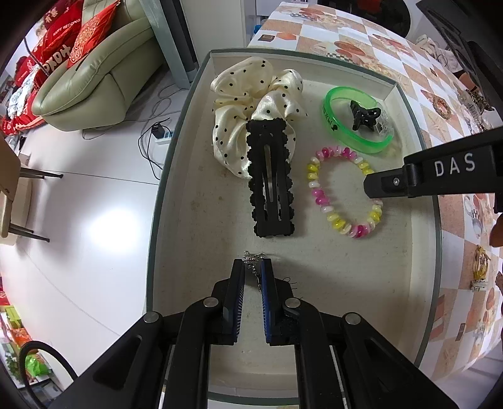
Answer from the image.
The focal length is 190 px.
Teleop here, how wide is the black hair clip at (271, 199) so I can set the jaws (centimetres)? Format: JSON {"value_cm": 2.5}
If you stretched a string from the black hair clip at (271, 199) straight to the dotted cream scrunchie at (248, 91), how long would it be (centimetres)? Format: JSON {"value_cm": 8.4}
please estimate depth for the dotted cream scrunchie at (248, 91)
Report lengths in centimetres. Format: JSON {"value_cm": 12.5}
